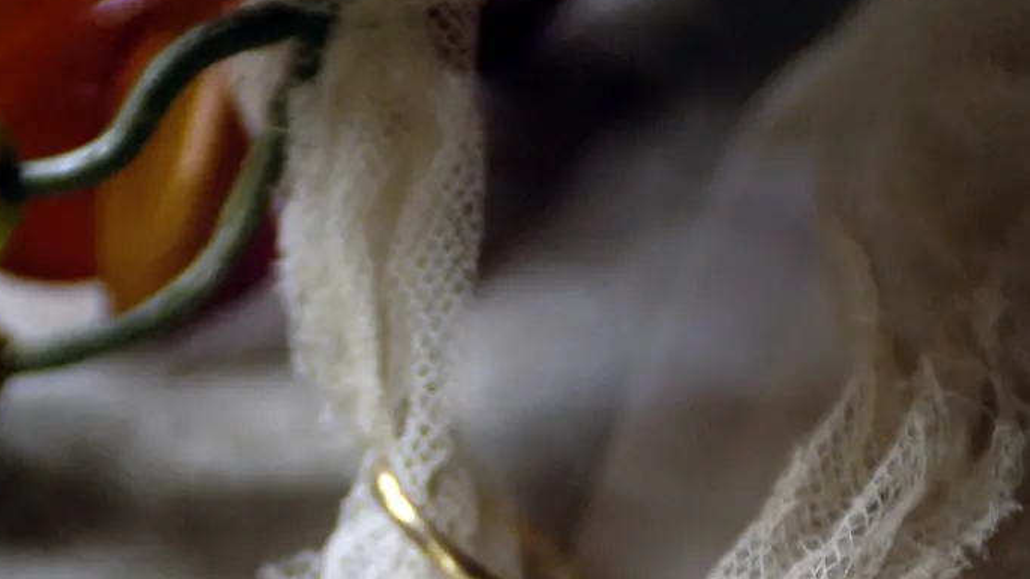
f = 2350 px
**Question:** From where the camera is, is the point at (854,236) the more distant one compared to the point at (794,11)? Answer yes or no.
**Answer:** No.

**Question:** the depth at the gold ring @ (478,573) (cm)?
**Answer:** Its depth is about 17.7 centimeters.

**Question:** Report the depth value at the curved green stem @ (163,93). [cm]
**Answer:** Roughly 18.3 centimeters from the viewpoint.

**Question:** camera to the point at (955,549) distance pls
[cm]
**Answer:** Somewhere near 16.5 centimeters.

**Question:** Give me the depth of the point at (866,310). [cm]
**Answer:** I'd estimate 17.0 centimeters.

